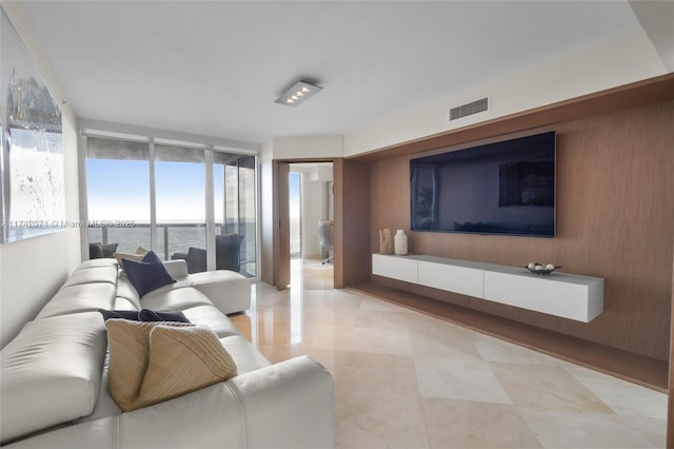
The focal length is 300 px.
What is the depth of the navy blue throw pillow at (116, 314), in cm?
140.8
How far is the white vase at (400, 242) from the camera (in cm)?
413.5
